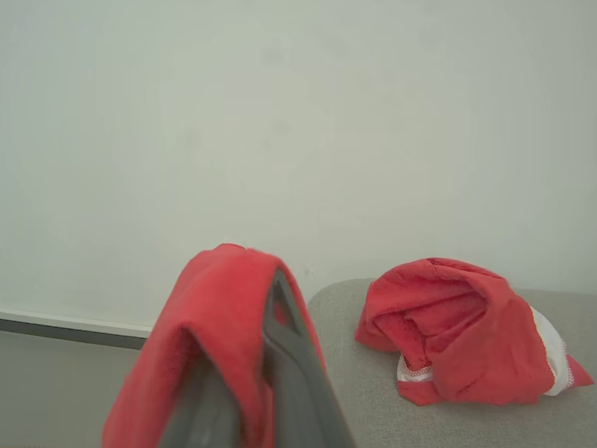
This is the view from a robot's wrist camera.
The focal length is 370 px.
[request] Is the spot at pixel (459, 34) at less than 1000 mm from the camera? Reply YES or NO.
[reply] YES
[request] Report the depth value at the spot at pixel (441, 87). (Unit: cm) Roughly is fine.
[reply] 58 cm
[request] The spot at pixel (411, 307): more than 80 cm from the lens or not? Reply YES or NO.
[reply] NO
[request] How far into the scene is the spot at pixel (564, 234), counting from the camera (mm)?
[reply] 635 mm
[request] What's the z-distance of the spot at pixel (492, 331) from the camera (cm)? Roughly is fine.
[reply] 29 cm
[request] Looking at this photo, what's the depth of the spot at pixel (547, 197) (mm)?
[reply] 618 mm
